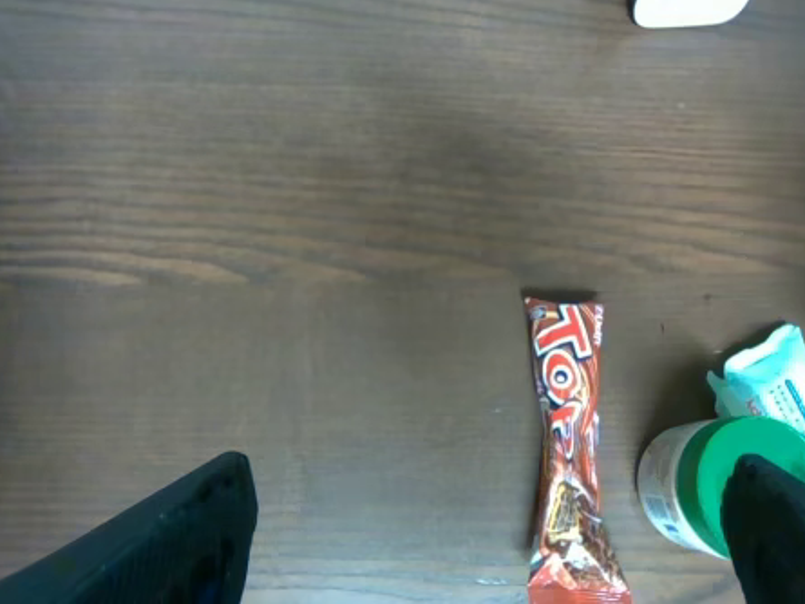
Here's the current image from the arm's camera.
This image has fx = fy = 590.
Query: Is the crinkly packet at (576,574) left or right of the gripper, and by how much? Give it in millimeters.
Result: Looks like 45 millimeters right.
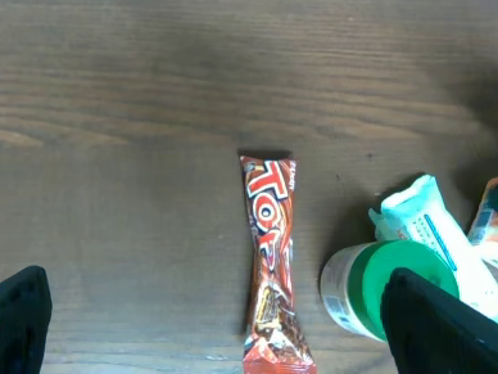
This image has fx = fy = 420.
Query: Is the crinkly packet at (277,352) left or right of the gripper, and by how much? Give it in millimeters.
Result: Looks like 45 millimeters right.
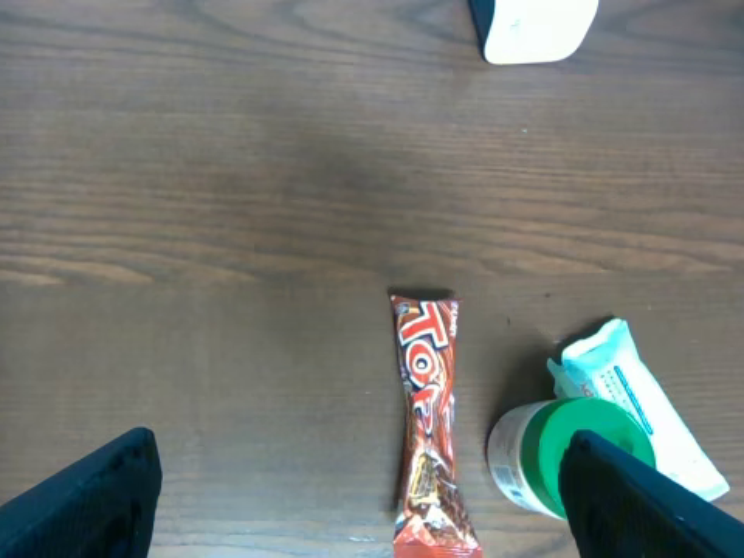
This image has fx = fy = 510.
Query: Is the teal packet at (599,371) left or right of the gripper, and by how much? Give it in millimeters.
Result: Looks like 162 millimeters right.
